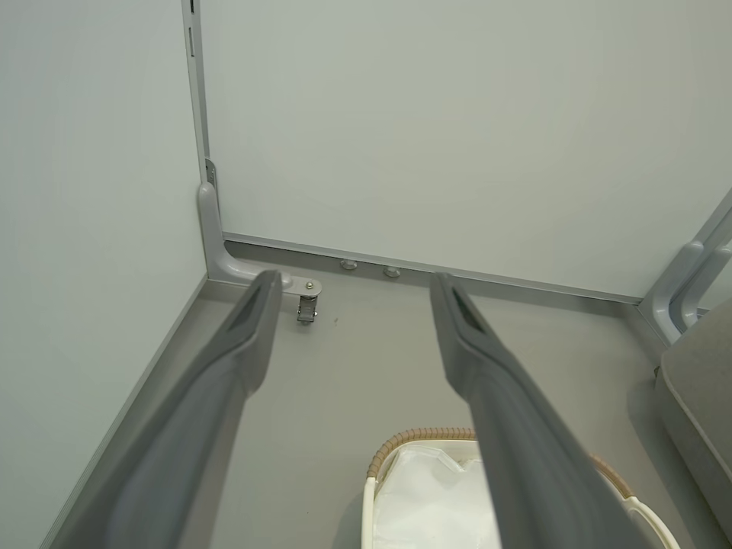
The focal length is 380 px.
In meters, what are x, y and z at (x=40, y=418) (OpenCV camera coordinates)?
(-0.284, 0.127, 0.301)

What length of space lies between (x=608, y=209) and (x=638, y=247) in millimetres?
124

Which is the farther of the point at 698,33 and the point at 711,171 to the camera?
the point at 711,171

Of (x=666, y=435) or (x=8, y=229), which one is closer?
(x=8, y=229)

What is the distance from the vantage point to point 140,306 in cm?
44.5

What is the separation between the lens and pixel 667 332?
77.9cm

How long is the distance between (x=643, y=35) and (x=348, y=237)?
1.850 feet

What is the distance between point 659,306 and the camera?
0.810m

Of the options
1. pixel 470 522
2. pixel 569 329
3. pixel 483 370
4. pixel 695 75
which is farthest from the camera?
pixel 569 329

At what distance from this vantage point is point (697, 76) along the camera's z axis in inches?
22.00

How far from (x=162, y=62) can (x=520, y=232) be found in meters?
0.656

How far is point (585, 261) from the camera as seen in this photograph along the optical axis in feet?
2.549

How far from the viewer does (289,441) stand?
53.5 centimetres

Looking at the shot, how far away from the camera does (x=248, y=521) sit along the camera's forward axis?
450 millimetres

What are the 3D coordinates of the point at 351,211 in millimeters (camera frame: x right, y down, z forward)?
(-27, -124, 715)

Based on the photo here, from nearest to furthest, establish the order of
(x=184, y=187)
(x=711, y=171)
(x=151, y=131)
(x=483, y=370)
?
(x=483, y=370) < (x=151, y=131) < (x=184, y=187) < (x=711, y=171)

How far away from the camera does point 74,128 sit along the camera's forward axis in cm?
28.3

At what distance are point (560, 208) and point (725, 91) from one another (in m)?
0.292

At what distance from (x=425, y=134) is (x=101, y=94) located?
46.9cm

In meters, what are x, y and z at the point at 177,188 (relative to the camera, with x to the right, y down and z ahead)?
(-0.256, -0.118, 0.484)

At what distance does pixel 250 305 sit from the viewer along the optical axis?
0.285 ft

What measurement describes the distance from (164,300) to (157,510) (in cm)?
51.6

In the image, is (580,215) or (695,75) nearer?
(695,75)
